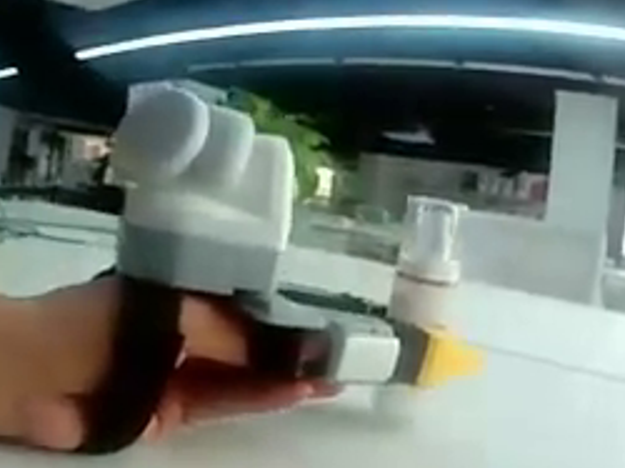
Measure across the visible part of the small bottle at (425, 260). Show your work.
Actual size ≈ 3.2 cm
Edges: (400, 256), (459, 267)
Apparent size = sqrt((459 - 400)^2 + (267 - 256)^2) = 60 px
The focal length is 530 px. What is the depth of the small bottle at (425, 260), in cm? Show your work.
Distance from the camera = focal length * actual size / apparent size = 530 * 3.2 / 60 = 28.3 cm
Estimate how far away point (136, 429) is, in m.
0.204
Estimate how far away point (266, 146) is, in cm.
21.0
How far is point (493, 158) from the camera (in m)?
4.875
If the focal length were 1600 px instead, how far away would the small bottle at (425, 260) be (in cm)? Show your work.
Distance from the camera = focal length * actual size / apparent size = 1600 * 3.2 / 60 = 85.3 cm
